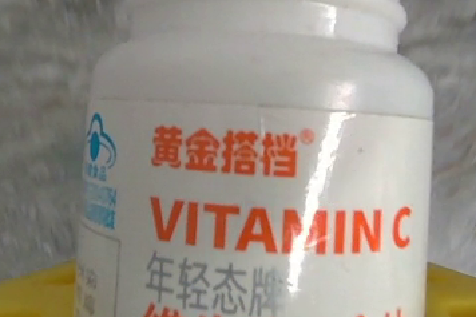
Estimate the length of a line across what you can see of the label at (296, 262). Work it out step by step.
True size ~ 4.0 cm
Endpoints: (77, 252), (425, 268)
Apparent size = sqrt((425 - 77)**2 + (268 - 252)**2) = 348 px
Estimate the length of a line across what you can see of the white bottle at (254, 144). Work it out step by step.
True size ~ 4.0 cm
Endpoints: (87, 137), (431, 153)
Apparent size = sqrt((431 - 87)**2 + (153 - 137)**2) = 344 px
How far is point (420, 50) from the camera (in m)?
0.301
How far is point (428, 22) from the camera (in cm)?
31.0
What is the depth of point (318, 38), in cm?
5.5
